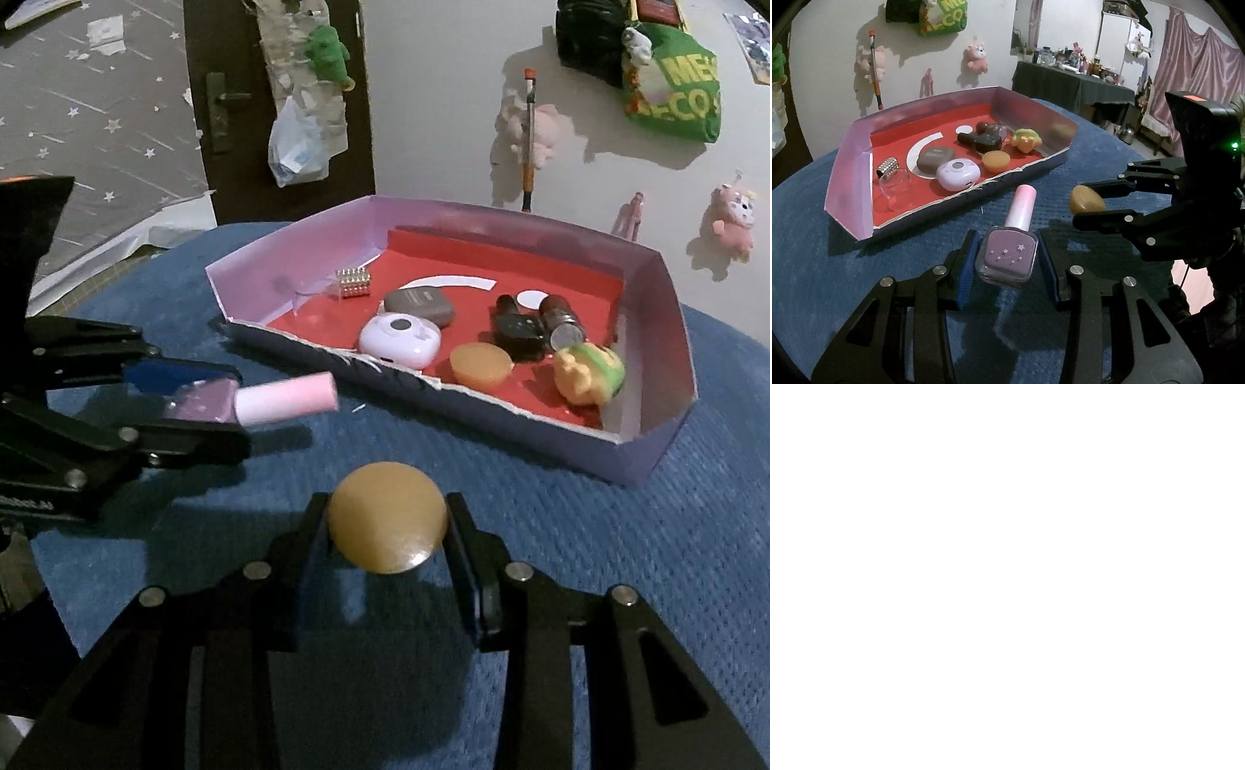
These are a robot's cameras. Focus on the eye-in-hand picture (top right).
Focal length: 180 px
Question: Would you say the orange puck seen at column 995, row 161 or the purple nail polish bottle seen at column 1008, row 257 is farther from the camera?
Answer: orange puck

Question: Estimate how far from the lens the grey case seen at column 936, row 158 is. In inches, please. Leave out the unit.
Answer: 9.2

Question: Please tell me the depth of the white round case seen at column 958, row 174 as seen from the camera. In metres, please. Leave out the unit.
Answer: 0.203

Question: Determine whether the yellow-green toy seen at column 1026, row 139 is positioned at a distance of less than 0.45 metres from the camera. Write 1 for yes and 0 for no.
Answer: 1

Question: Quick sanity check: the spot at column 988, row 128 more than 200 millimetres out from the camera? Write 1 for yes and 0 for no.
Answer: 1

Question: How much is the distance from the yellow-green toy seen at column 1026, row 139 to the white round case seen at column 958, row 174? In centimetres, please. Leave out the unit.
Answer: 11.8

